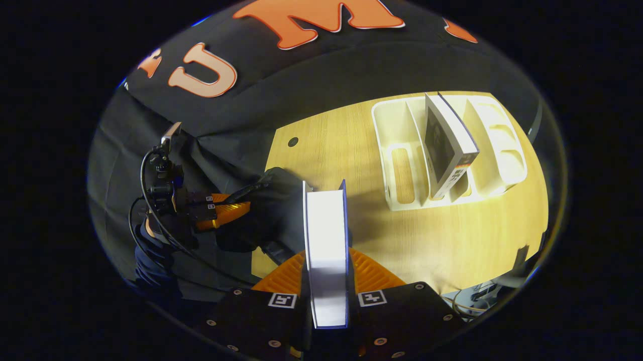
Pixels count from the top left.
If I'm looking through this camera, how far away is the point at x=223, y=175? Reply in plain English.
Roughly 35.3 in.
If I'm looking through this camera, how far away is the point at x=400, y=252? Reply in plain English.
Roughly 13.4 in.
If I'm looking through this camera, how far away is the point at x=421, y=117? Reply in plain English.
Roughly 12.4 in.
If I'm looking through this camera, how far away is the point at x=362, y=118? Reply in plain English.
Roughly 22.0 in.
